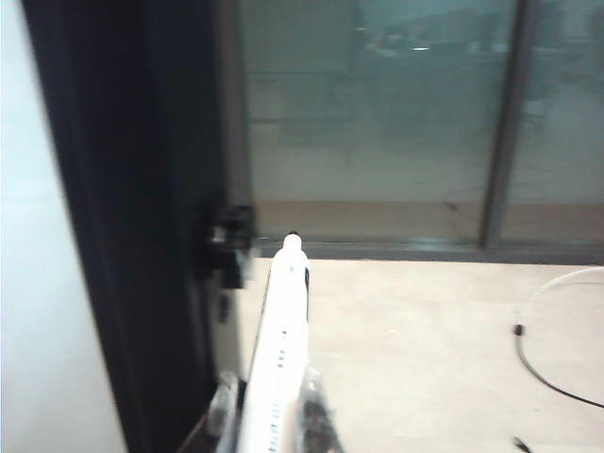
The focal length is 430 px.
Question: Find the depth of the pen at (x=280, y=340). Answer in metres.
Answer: 0.112 m

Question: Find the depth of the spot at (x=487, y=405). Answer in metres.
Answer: 1.171 m

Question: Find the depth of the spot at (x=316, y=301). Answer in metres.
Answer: 1.615 m

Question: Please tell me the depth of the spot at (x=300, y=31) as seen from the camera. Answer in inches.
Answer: 61.4 in

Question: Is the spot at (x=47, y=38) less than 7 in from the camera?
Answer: yes

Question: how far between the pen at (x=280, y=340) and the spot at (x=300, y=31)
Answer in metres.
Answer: 1.622 m

